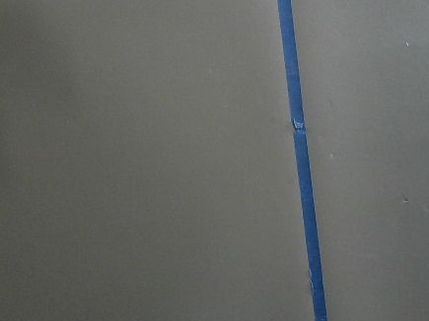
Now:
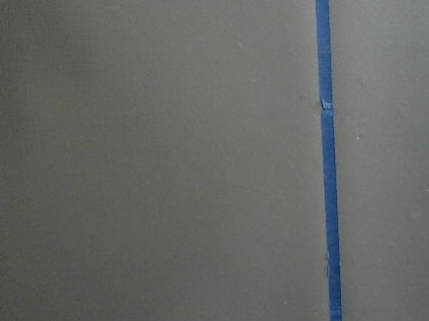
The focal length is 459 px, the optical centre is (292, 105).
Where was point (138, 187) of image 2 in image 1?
[118, 218]
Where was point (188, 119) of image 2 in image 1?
[163, 148]
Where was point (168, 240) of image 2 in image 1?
[151, 268]
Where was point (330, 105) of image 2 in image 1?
[302, 125]
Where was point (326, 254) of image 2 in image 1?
[309, 271]
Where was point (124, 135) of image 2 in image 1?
[101, 167]
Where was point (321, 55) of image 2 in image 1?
[290, 77]
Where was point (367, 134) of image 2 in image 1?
[340, 150]
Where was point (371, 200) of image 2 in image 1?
[348, 215]
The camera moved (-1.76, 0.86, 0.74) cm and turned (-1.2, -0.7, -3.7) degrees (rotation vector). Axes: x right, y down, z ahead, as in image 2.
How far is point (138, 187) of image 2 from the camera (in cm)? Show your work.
Same point in image 1: (118, 218)
Lens distortion: small
With the camera's turn undone = (118, 218) rotated by (1.2, 0.7, 3.7) degrees = (119, 196)
Parallax in x = 119 − 138 = -19 px
Pixels from centre = 119 − 292 = -173 px
Depth = (focal length × move right − pixels from centre × move ahead) ÷ parallax = (459 × (-1.76) − (-173) × 0.74) ÷ (-19) = (-807.84 − (-128.02)) ÷ (-19) = -679.82 ÷ (-19) = 35.8 cm
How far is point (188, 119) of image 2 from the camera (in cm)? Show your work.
Same point in image 1: (163, 148)
Lens distortion: small
With the camera's turn undone = (163, 148) rotated by (1.2, 0.7, 3.7) degrees = (167, 130)
Parallax in x = 167 − 188 = -21 px
Pixels from centre = 167 − 292 = -125 px
Depth = (focal length × move right − pixels from centre × move ahead) ÷ parallax = (459 × (-1.76) − (-125) × 0.74) ÷ (-21) = (-807.84 − (-92.5)) ÷ (-21) = -715.34 ÷ (-21) = 34.1 cm
